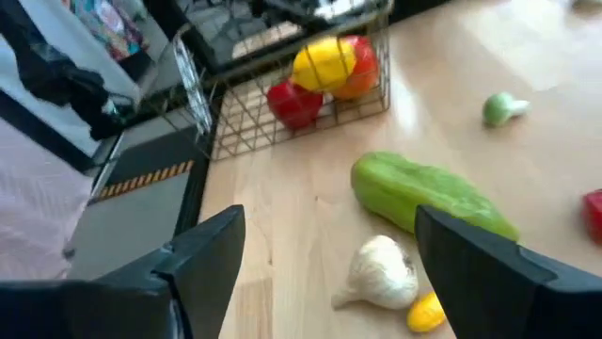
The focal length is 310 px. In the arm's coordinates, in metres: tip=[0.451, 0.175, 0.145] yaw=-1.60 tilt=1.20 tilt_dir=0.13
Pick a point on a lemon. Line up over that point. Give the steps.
Lemon: at (324, 60)
Going straight down, the gripper lands: below the picture
Gap right in the picture ~ -0.004 m
Gap up in the picture ~ 0.242 m
Picture right, in the arm's axes = (cos(yaw), sin(yaw)) = (cos(-1.60), sin(-1.60)) = (-0.029, -1.000)
Picture up, in the arm's axes = (-sin(yaw), cos(yaw)) = (1.000, -0.029)
Move = gap right * picture right + gap up * picture up = -0.004 * (-0.029, -1.000) + 0.242 * (1.000, -0.029) = (0.242, -0.003) m
Target = tip + move = (0.451, 0.175) + (0.242, -0.003) = (0.693, 0.172) m
Distance to move = sqrt(0.242**2 + (-0.003)**2) = 0.242 m
Already lined up (within 0.02 m)? 0.242 >= 0.02, so no
